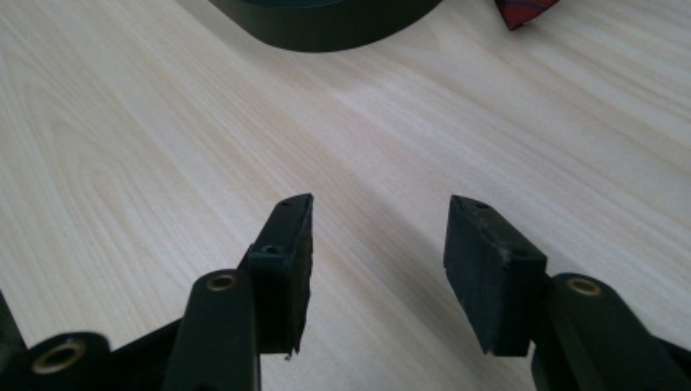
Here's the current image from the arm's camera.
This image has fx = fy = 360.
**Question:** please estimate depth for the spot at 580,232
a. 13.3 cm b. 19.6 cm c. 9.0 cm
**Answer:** a.

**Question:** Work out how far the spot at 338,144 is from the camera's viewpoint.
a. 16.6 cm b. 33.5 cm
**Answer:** a.

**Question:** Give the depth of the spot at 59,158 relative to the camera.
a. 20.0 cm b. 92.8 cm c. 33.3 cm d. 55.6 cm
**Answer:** a.

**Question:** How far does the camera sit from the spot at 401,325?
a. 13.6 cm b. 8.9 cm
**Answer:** a.

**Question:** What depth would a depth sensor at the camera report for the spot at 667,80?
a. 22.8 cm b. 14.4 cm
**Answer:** b.

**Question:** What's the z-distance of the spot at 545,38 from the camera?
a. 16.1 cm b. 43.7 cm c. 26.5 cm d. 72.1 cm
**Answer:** a.

